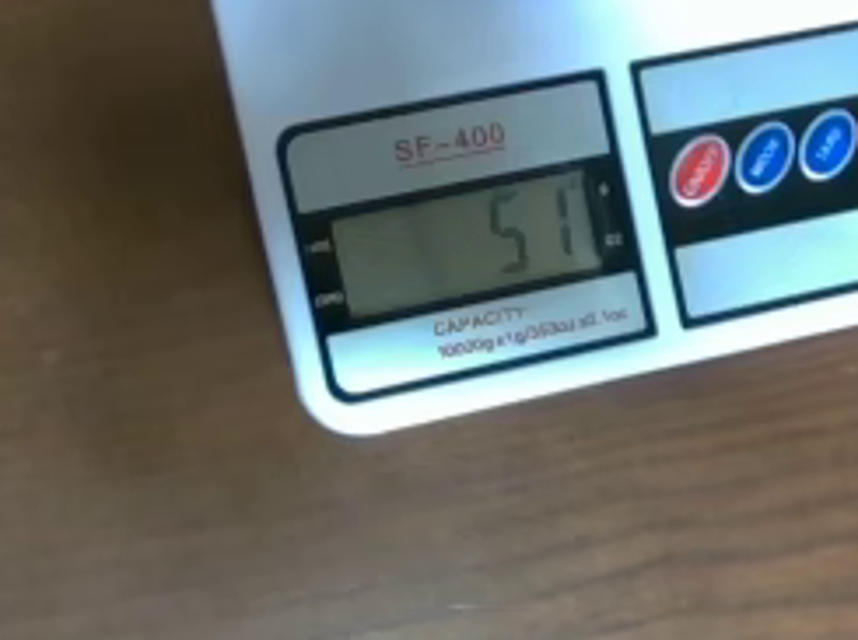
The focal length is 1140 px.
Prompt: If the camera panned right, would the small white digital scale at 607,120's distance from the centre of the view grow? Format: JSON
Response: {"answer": "no"}

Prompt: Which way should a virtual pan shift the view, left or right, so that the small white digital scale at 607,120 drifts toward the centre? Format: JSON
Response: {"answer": "right"}

